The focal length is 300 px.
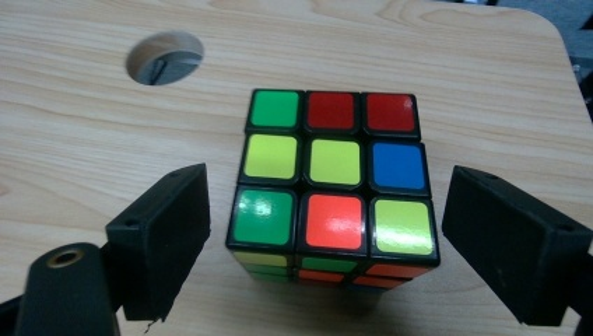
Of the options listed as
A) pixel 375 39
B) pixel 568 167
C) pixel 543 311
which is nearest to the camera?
pixel 543 311

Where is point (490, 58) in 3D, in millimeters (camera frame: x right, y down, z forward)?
(121, -69, 186)

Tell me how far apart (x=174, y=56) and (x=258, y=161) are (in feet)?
0.539

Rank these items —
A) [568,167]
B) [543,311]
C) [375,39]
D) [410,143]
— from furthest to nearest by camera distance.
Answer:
[375,39]
[568,167]
[410,143]
[543,311]

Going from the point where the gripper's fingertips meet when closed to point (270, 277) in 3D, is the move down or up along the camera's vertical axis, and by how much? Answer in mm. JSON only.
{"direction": "down", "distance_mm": 35}

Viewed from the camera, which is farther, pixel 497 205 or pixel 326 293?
pixel 326 293

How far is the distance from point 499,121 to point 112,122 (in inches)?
8.41

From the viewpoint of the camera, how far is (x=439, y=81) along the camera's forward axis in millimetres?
178

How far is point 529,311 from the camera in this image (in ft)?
0.216

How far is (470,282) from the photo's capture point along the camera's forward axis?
125 mm

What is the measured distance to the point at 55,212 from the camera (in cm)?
14.4

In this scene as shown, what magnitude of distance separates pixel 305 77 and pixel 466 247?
0.130 metres

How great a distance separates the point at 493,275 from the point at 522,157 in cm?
10.6

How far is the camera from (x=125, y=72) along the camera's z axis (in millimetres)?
187

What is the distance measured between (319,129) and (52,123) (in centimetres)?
16.4

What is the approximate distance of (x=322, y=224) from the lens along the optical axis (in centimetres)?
8.1

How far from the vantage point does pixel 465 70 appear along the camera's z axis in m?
0.182

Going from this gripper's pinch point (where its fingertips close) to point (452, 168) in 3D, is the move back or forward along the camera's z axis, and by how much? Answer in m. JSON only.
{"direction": "forward", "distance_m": 0.038}

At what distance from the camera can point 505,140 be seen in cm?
15.8

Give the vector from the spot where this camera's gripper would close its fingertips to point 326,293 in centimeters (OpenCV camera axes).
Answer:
(0.4, 4.3, 1.2)

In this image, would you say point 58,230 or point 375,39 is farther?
point 375,39

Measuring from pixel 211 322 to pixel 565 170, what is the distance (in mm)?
180

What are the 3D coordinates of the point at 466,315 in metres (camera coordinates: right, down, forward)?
(0.068, 0.058, 0.119)

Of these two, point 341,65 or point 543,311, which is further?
point 341,65

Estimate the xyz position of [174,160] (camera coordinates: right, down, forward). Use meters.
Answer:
(-0.063, -0.004, 0.156)

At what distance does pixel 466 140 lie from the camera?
15.8 cm

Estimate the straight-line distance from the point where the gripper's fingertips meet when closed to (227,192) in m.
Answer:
0.055
